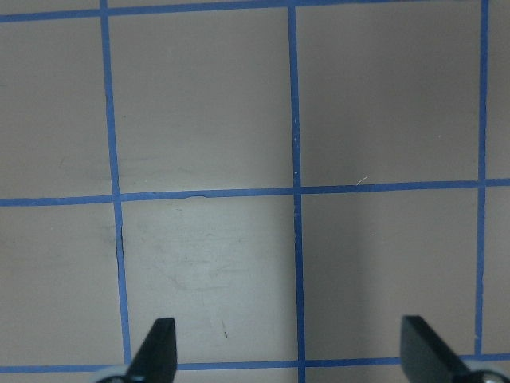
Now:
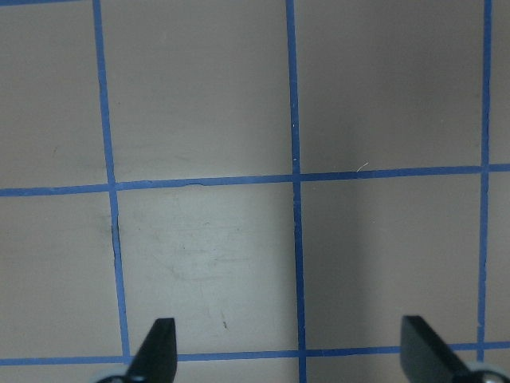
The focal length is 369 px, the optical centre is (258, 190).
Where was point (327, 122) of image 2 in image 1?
[328, 137]
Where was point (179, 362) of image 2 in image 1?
[180, 370]
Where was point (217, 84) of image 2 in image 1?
[220, 98]
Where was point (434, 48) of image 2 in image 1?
[432, 66]
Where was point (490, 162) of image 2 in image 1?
[487, 177]
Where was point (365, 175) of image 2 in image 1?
[364, 188]
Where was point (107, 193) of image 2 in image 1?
[111, 204]
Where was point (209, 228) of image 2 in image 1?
[212, 239]
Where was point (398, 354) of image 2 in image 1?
[397, 365]
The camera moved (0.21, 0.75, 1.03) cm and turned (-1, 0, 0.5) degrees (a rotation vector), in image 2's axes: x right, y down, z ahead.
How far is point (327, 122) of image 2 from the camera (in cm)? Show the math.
Match in image 1: (328, 137)
Lens distortion: small
Without the rotation = (328, 137) rotated by (1, 0, -0.5) degrees = (328, 130)
Shift in y = 130 - 122 = 8 px, too small to triangulate
Depth: about 46.9 cm
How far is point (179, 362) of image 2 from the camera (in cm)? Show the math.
Match in image 1: (180, 370)
Lens distortion: small
Without the rotation = (180, 370) rotated by (1, 0, -0.5) degrees = (182, 363)
Shift in x = 182 - 179 = 3 px, too small to triangulate
Depth: about 50.5 cm
